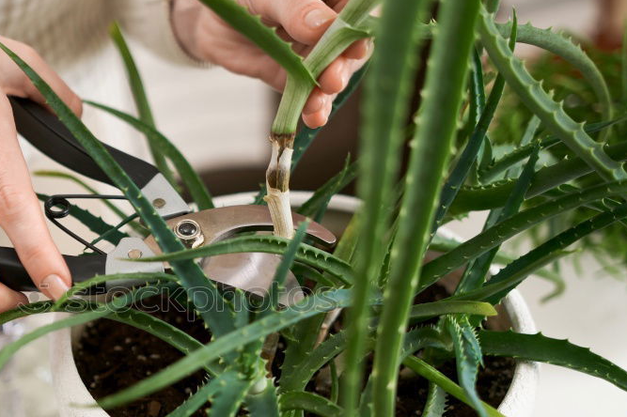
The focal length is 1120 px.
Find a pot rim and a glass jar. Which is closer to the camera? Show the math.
Pot rim: pixel (508, 405), depth ≈ 38.1 cm
Glass jar: pixel (6, 410), depth ≈ 55.3 cm
Depths: 38.1 < 55.3
Answer: pot rim
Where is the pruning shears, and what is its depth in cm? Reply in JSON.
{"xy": [129, 247], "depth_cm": 41.4}
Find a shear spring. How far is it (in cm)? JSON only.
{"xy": [64, 210], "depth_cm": 44.0}
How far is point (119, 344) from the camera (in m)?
0.470
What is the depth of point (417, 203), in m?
0.275
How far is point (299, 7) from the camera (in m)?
0.428
